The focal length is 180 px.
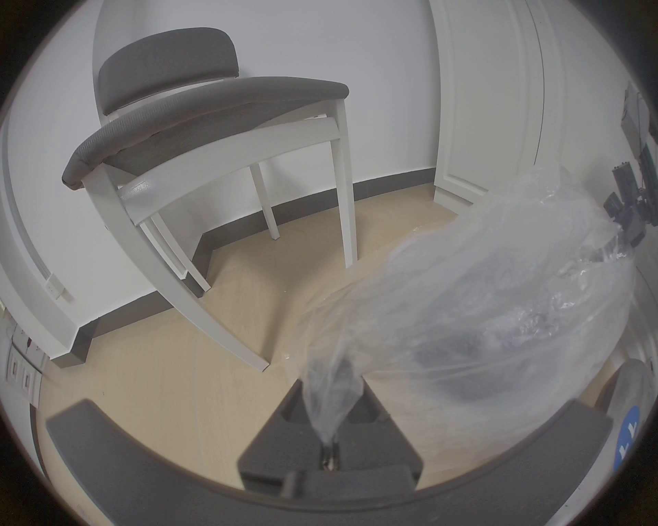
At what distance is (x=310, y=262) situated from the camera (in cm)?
57.0

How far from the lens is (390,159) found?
783 millimetres

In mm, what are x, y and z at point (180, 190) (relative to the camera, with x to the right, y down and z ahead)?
(-142, -71, 133)

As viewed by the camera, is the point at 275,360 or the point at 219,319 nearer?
the point at 275,360

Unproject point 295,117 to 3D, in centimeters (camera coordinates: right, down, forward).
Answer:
(-6.4, -29.0, 28.7)

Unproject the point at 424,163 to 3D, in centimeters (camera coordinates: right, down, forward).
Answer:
(55.5, -57.7, 86.0)

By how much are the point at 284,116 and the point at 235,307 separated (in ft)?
1.643

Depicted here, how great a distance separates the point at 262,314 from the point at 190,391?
274 millimetres

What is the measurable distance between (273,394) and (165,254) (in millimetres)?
475

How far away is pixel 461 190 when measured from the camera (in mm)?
585

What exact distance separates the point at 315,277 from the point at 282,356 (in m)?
0.240

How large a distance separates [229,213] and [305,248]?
36.6 cm

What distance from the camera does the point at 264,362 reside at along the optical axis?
32.9 cm

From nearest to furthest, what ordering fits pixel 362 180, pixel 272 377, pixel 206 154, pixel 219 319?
pixel 206 154 < pixel 272 377 < pixel 219 319 < pixel 362 180

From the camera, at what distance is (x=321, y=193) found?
771mm

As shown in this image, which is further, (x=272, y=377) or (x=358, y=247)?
(x=358, y=247)

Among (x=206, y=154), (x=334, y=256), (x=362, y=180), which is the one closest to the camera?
(x=206, y=154)

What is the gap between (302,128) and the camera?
0.211 m

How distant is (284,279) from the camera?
1.738ft

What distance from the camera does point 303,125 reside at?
21.0cm

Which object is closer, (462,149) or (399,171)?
(462,149)

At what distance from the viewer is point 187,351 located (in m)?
0.375

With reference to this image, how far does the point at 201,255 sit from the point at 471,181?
1082mm
